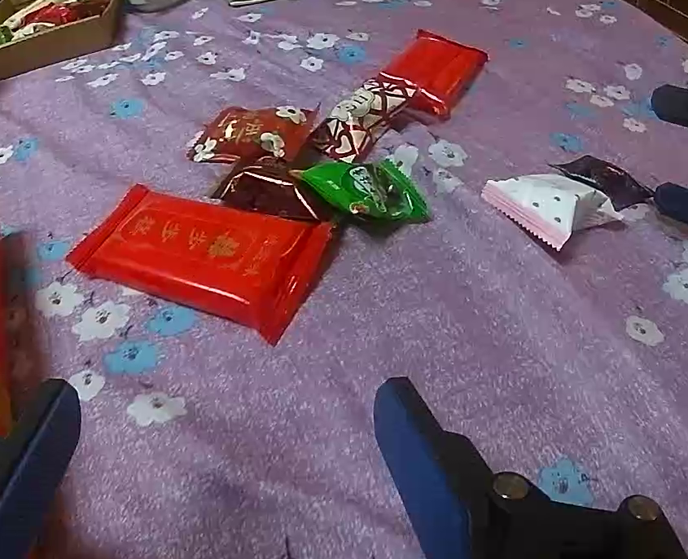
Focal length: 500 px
- Please report the distance between the lens and the long red pack @ (202, 259). A rough figure will do.
- about 21 centimeters
- Depth of the green packet @ (365, 191) from the viewer? A rough figure will do.
- about 23 centimeters
- Work out whether point (622, 486) or point (620, 206) is the more distant one.
- point (620, 206)
- How far from the camera would you say point (273, 207) is? A rough figure will do.
- about 24 centimeters
- Depth to point (434, 364), please. A rough figure will do.
- about 19 centimeters
